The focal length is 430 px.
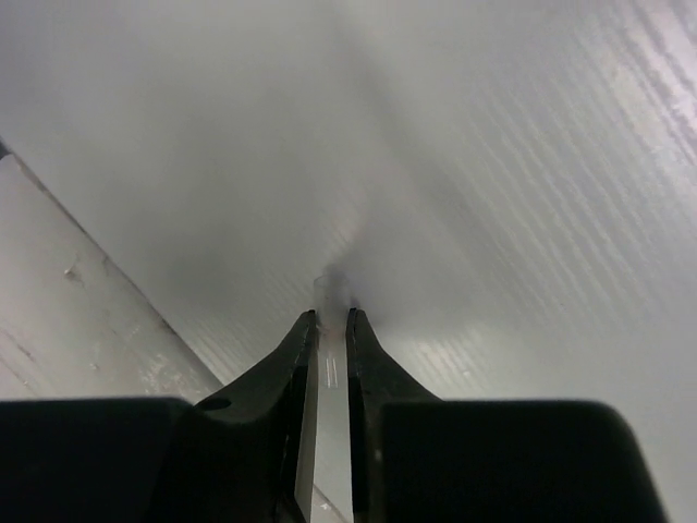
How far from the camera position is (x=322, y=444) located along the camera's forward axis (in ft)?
0.573

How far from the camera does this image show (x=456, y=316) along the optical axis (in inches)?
5.64

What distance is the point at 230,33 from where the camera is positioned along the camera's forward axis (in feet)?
0.419

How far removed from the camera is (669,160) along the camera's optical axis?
0.114m

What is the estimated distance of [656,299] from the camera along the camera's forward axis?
12.7 cm

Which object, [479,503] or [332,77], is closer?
[479,503]

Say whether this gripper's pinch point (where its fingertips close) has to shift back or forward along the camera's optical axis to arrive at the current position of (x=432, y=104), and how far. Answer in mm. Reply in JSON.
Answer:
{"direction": "back", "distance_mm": 27}

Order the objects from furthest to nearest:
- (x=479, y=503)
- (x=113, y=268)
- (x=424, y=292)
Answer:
(x=113, y=268)
(x=424, y=292)
(x=479, y=503)

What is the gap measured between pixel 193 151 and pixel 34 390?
147 mm

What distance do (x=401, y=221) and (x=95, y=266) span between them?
12.0cm

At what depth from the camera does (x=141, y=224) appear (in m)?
0.159

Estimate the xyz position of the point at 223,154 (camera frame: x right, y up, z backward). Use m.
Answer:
(-0.042, 0.037, -0.142)

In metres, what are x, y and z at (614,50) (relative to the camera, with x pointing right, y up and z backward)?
(0.067, 0.054, -0.108)

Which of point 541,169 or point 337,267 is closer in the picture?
point 541,169

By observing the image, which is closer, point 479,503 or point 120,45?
point 479,503

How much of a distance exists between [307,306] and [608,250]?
0.098 metres

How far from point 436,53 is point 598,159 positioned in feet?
0.175

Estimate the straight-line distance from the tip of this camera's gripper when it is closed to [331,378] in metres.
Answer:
0.026

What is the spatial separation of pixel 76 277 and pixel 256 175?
9.0cm

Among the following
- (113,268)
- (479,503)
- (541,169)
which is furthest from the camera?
(113,268)

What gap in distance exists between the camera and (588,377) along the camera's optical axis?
0.140 metres

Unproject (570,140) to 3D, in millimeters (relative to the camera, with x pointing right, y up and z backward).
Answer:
(60, 34, -117)

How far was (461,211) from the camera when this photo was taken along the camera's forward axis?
131mm

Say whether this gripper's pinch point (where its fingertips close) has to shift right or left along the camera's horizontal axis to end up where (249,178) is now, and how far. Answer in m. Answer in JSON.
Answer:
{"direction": "left", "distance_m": 0.028}

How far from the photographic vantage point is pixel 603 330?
134 millimetres

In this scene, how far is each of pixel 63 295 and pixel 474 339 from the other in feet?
0.533

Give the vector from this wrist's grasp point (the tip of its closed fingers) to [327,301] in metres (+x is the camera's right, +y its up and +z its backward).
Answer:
(-0.003, 0.007, -0.001)
